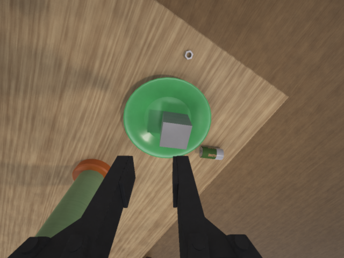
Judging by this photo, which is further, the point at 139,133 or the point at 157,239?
the point at 157,239

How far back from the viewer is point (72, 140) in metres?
0.31

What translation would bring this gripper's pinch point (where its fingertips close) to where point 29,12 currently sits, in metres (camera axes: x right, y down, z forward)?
(-0.200, -0.201, 0.112)

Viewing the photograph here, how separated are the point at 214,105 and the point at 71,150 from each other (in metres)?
0.33

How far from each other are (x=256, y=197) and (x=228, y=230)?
57.8 centimetres

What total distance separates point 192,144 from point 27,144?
361 mm

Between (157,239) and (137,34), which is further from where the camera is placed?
(157,239)

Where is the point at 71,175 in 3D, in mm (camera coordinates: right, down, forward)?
(-252, 116, 359)

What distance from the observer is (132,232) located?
1.586ft

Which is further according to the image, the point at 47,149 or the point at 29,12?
the point at 47,149

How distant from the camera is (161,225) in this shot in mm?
473

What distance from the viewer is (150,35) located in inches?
9.24

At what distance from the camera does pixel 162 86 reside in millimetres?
258

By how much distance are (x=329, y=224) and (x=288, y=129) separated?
65.17 inches

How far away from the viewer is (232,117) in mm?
309

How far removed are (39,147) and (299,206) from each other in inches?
86.68

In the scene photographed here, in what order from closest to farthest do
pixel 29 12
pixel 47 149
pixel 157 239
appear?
1. pixel 29 12
2. pixel 47 149
3. pixel 157 239

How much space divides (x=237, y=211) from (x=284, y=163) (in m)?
0.70

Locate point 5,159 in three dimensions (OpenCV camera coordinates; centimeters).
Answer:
(-38.0, 6.9, 32.8)

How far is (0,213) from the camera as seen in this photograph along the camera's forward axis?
1.342 ft

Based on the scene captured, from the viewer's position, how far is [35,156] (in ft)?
1.08

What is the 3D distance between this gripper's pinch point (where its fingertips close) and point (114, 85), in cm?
21.9

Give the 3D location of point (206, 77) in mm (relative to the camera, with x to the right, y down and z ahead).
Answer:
(64, -96, 269)

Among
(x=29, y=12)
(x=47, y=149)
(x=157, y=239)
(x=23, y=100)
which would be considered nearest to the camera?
(x=29, y=12)

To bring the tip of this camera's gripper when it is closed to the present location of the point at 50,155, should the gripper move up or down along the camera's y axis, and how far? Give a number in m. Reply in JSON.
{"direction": "down", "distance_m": 0.034}

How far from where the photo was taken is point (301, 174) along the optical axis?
1.32 meters
